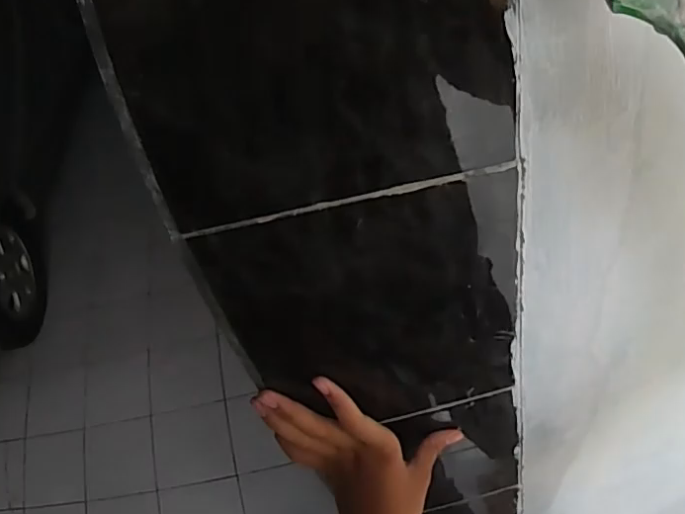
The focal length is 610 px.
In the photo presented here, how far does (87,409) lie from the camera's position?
7.176 ft

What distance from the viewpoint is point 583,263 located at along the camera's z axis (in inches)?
16.05

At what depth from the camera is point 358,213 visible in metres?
0.345

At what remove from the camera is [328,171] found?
0.320 m

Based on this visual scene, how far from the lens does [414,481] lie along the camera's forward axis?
50.6 centimetres

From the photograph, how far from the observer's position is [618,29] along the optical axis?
27.8cm

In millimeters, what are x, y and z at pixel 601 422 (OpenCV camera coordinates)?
(273, 194, 616)

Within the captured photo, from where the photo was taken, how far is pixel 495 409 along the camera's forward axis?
1.747 ft

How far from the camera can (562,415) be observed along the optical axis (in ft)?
1.887

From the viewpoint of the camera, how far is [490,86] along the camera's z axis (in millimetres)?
294
